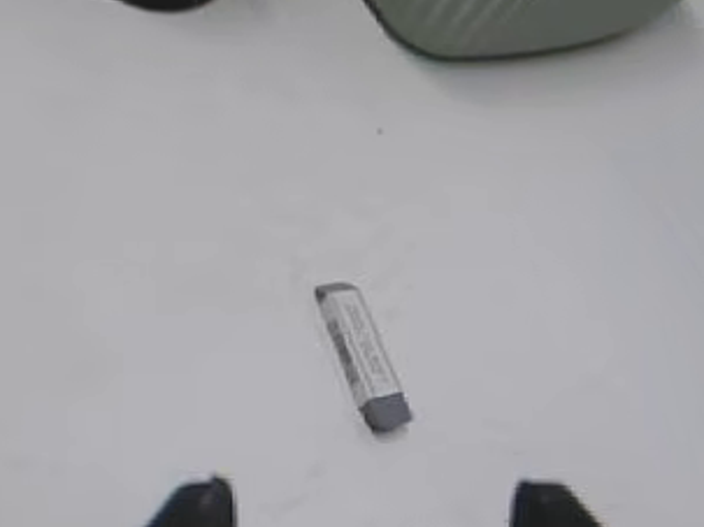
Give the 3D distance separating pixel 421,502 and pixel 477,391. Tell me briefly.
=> Somewhere around 0.058 metres.
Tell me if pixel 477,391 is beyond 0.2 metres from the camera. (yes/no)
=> Yes.
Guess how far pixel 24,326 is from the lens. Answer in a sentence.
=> Pixel 24,326 sits about 0.389 metres away.
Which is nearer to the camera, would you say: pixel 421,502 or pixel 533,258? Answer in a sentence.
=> Pixel 421,502 is closer.
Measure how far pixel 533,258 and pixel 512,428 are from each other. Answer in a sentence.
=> My estimate is 0.089 metres.
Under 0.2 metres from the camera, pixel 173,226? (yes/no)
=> No.
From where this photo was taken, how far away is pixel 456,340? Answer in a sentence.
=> The camera is 0.462 metres from pixel 456,340.
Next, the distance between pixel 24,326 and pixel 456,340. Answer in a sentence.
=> The distance is about 0.171 metres.
